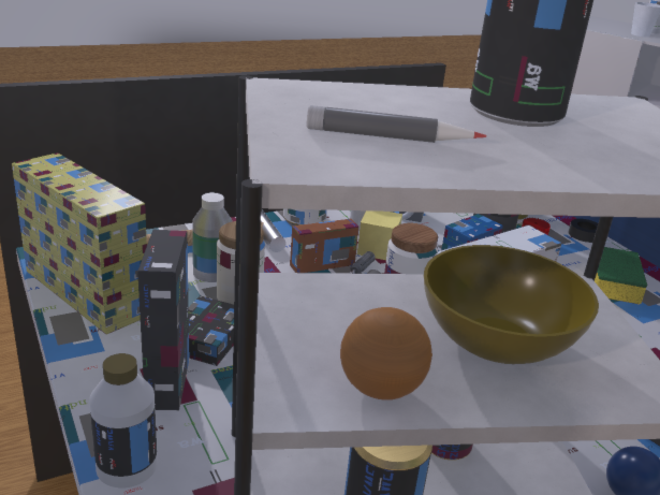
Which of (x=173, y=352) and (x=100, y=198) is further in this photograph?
(x=100, y=198)

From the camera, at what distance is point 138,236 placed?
88.1 cm

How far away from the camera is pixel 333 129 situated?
0.48 metres

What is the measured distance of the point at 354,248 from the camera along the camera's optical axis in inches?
43.01

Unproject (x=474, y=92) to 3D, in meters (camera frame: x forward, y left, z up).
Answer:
(0.550, -0.110, 0.118)

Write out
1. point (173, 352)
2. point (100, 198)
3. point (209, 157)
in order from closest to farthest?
point (173, 352)
point (100, 198)
point (209, 157)

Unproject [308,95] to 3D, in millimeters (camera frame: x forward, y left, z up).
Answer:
(559, 17, 118)

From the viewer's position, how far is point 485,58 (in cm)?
53.1

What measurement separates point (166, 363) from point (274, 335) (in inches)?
8.56

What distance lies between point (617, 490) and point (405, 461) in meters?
0.28

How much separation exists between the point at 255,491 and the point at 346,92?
14.86 inches

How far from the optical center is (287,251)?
1129 millimetres

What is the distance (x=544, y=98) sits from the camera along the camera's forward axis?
52.2cm

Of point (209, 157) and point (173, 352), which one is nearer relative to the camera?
point (173, 352)

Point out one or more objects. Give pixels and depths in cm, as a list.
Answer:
- marker (384, 125): 47.7 cm
- box (82, 238): 86.8 cm
- sponge (621, 276): 107.1 cm

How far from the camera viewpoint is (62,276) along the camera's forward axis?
93.8cm

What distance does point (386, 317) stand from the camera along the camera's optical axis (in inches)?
19.96

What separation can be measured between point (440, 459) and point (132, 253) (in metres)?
0.44
